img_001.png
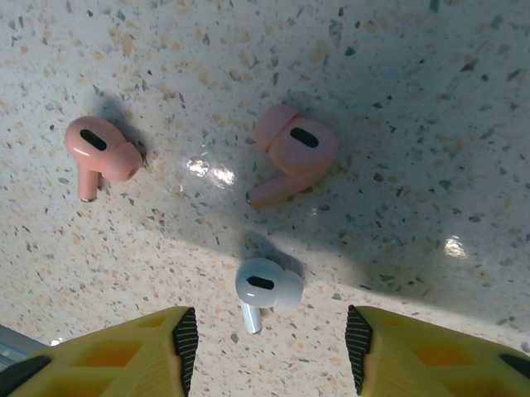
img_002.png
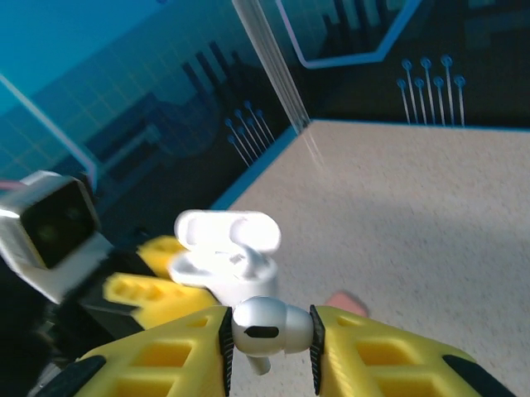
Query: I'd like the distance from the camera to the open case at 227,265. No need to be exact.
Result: 0.16 m.
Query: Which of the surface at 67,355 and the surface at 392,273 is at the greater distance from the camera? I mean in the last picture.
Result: The surface at 392,273.
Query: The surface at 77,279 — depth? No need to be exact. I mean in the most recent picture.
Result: 0.20 m.
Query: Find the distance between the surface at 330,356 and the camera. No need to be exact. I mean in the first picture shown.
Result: 0.12 m.
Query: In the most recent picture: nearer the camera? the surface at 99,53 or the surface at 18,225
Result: The surface at 18,225.
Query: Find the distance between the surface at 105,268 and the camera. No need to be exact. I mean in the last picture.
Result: 0.20 m.
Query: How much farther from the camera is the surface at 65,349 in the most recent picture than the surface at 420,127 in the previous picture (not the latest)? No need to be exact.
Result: 0.10 m.
